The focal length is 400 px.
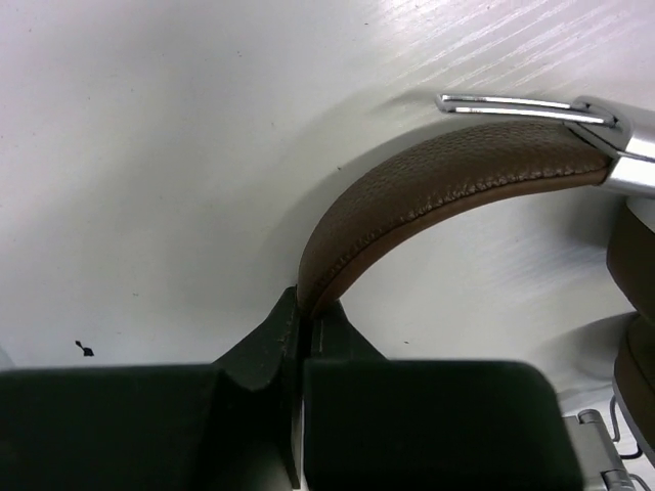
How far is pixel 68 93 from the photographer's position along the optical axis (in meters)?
0.11

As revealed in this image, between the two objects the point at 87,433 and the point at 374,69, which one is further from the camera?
the point at 374,69

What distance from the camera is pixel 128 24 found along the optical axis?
104mm

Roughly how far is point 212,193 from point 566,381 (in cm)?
17.1

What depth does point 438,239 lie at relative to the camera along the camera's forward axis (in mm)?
140

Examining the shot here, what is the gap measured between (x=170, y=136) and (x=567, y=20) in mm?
116

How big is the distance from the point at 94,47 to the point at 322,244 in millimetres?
81

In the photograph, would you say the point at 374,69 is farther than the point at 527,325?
No

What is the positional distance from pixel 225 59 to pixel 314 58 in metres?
0.02

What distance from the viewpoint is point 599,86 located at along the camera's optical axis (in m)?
0.12

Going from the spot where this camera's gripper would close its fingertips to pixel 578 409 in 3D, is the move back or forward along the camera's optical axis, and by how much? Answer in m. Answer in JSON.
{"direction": "forward", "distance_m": 0.040}

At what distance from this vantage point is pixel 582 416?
16.6cm

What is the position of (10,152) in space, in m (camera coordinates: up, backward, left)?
(0.028, -0.120, 0.097)

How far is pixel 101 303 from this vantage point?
0.492 feet

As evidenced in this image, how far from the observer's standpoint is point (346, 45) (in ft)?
0.36

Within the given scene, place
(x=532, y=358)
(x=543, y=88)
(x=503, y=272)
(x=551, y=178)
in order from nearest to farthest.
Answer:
1. (x=551, y=178)
2. (x=543, y=88)
3. (x=503, y=272)
4. (x=532, y=358)

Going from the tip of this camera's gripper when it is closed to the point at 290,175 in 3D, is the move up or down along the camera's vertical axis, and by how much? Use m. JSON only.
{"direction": "up", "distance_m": 0.041}

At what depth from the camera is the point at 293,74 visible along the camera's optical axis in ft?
0.37

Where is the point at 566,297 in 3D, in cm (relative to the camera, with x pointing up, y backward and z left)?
(-2.0, -15.5, -9.1)

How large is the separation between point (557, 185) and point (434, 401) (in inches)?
3.22

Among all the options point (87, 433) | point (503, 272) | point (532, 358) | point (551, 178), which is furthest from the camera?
point (532, 358)

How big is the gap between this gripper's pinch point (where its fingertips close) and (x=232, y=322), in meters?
0.03

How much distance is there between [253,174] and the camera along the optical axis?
0.13 metres

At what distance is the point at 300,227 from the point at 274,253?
0.01 meters

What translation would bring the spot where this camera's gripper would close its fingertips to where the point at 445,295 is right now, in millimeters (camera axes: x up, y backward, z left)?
(0, -3, -50)

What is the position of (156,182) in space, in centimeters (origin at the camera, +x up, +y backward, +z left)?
(2.0, -12.7, 5.6)

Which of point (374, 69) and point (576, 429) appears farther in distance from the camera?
point (576, 429)
